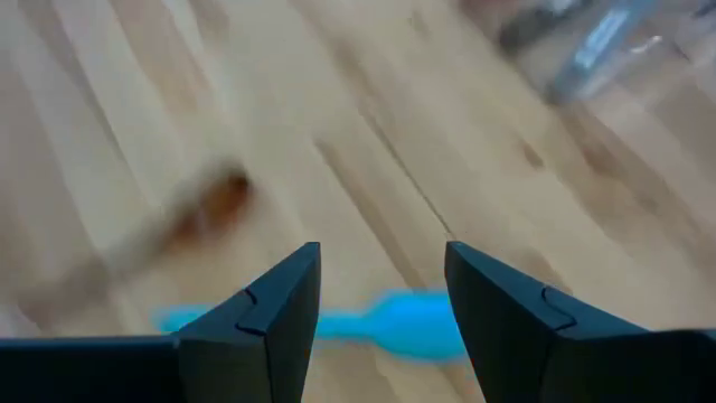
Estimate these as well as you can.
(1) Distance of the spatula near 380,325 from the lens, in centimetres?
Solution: Looks like 23.3 centimetres.
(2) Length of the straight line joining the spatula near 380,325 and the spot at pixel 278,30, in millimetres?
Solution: Roughly 250 millimetres.
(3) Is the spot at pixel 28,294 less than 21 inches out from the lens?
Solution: Yes.
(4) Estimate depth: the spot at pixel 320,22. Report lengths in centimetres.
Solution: Roughly 30.7 centimetres from the viewpoint.
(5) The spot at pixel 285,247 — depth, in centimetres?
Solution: Roughly 25.7 centimetres.
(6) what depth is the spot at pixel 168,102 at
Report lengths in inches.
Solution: Approximately 11.6 inches.
